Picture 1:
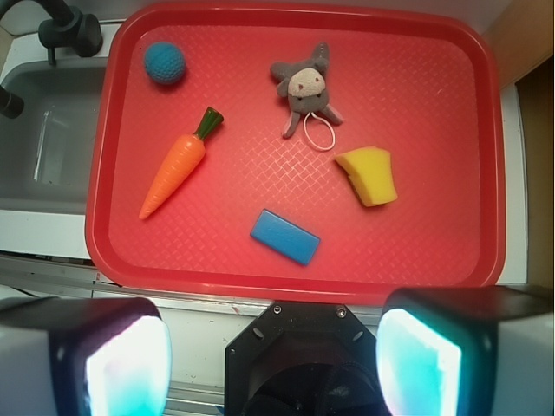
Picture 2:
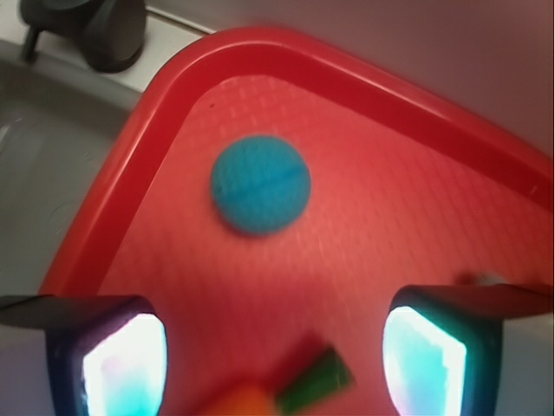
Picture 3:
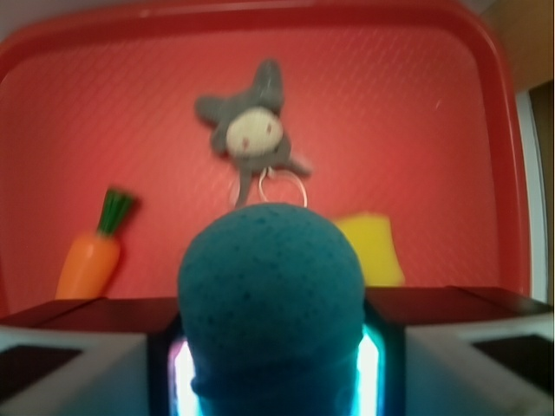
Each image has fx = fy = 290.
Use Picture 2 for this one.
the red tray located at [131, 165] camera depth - 0.12m
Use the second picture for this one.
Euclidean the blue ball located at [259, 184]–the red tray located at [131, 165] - 0.06m
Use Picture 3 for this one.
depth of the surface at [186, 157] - 0.20m
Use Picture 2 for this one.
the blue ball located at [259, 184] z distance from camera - 0.10m
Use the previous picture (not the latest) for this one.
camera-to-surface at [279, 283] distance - 0.13m
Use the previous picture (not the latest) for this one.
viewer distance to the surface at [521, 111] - 0.12m
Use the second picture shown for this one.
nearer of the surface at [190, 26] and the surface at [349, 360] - the surface at [349, 360]
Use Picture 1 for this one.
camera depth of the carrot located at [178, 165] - 0.27m
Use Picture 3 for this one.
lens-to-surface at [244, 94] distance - 0.18m
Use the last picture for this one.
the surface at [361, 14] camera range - 0.20m
